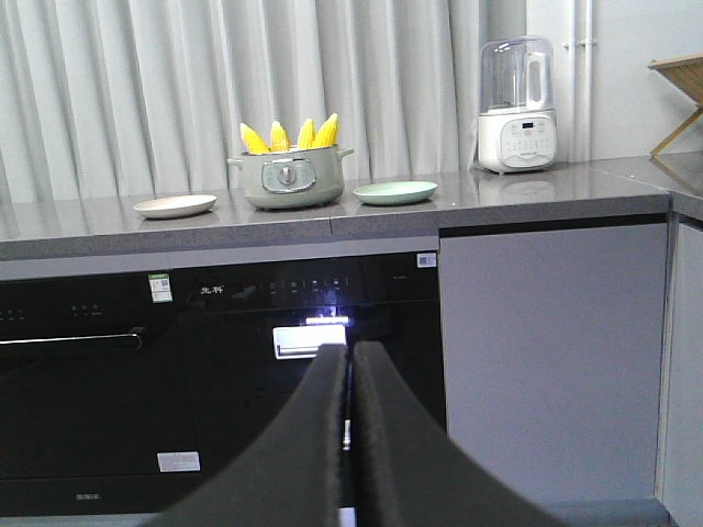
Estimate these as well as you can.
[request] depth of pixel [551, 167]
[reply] 164.3 centimetres
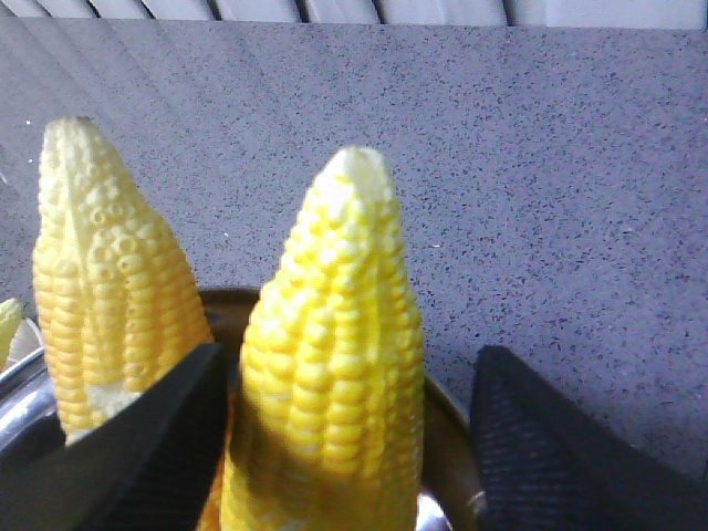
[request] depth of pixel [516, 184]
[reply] 34.2 centimetres
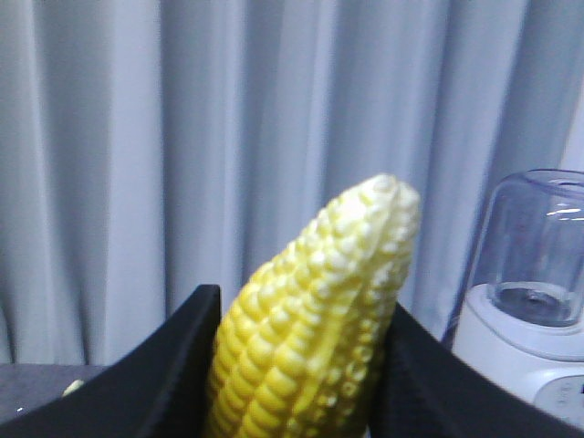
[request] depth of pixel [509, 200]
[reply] 64.7 centimetres
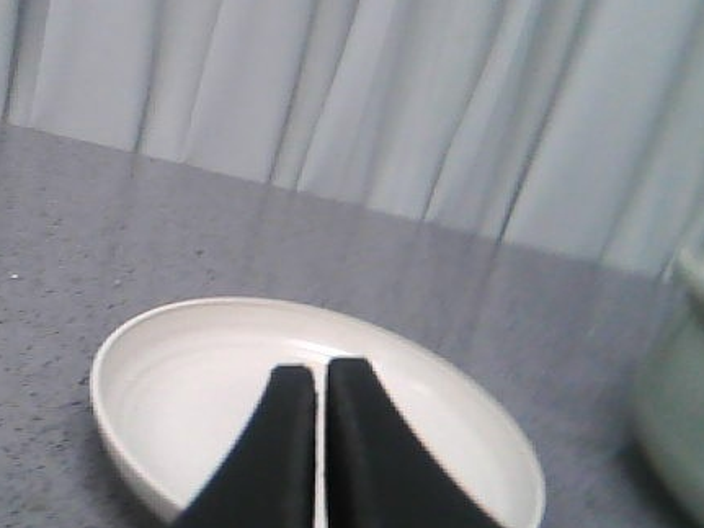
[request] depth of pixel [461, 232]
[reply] 81.0 centimetres
